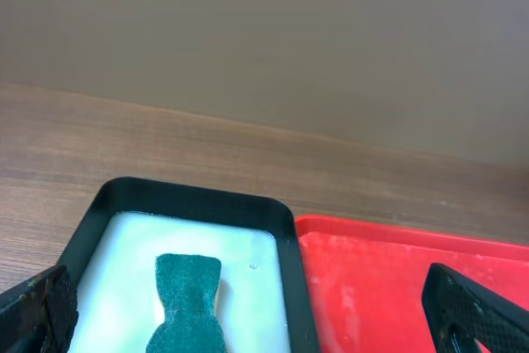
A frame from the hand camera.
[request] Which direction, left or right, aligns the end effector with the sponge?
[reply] left
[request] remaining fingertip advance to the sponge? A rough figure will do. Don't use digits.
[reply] thirteen centimetres
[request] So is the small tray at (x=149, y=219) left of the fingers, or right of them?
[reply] left
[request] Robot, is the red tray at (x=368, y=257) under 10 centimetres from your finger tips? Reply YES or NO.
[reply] NO
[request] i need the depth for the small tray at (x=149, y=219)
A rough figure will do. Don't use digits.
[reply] thirty-six centimetres
